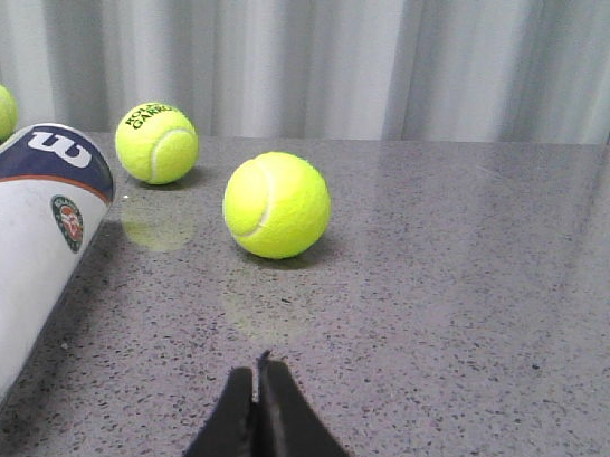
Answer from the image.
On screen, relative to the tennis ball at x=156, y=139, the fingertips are lower.
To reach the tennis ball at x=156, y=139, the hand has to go left.
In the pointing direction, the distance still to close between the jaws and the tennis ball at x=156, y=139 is 13 in.
